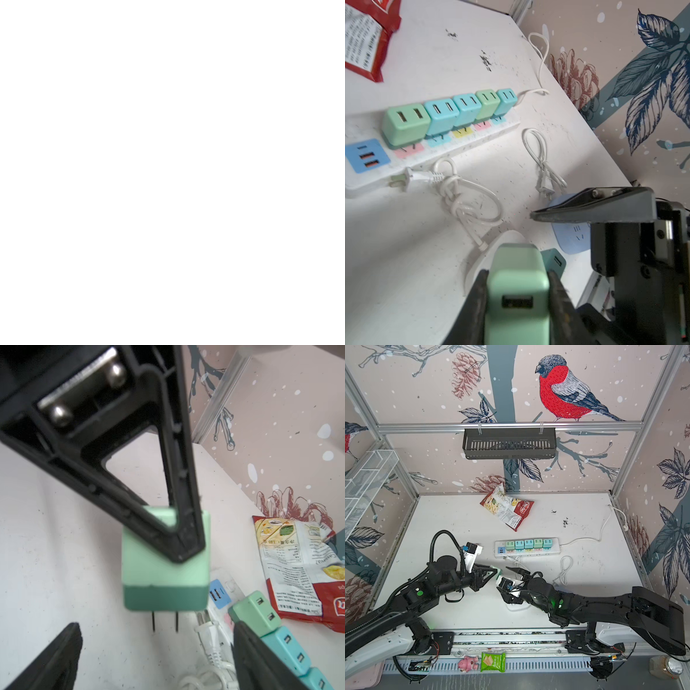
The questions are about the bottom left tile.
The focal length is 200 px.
[INFO] tool-frame planar fingertip move to the mint-green plug @ (160, 577): right 0.2 cm / up 2.8 cm
